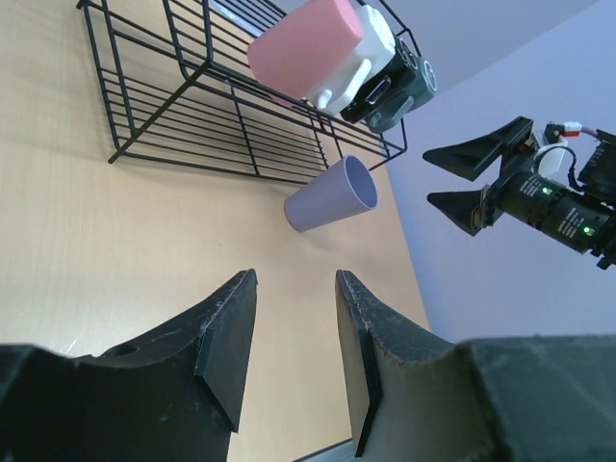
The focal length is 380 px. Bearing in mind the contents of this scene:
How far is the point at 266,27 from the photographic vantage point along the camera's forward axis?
2.477 feet

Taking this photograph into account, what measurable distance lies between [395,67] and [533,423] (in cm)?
51.9

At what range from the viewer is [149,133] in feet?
1.41

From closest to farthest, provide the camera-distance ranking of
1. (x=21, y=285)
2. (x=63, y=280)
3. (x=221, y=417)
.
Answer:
(x=221, y=417) → (x=21, y=285) → (x=63, y=280)

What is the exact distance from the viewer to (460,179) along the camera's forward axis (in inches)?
36.31

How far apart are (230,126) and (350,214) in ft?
0.72

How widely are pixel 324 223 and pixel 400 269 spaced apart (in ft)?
1.16

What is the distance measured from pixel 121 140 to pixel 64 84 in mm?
71

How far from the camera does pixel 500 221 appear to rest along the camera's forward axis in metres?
0.85

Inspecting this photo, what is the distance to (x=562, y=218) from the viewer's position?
407 millimetres

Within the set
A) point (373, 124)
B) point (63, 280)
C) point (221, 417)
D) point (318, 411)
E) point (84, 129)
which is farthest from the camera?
point (373, 124)

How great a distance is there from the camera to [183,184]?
0.45m

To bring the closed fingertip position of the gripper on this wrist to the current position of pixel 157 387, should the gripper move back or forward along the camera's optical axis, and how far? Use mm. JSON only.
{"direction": "back", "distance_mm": 94}

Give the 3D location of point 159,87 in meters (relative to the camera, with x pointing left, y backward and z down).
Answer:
(0.189, -0.467, -0.186)

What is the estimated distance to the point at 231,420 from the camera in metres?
0.10

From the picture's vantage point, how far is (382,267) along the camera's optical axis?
0.80 meters

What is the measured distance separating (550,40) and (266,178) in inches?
30.31

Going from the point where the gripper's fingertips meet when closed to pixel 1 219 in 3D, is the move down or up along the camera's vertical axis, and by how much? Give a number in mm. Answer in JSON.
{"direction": "up", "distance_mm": 29}

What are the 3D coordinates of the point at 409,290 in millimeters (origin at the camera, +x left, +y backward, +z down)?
(-227, -865, 124)

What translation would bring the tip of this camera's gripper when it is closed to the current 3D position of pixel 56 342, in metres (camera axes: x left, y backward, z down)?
(0.192, -0.140, 0.066)

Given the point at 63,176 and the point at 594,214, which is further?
the point at 594,214

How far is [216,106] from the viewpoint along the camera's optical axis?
0.54m

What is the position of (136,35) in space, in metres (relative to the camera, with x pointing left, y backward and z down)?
(0.219, -0.467, -0.252)

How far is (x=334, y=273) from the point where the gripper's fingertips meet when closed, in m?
0.49

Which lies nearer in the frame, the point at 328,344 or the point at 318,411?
the point at 318,411

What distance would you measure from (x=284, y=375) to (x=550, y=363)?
466mm
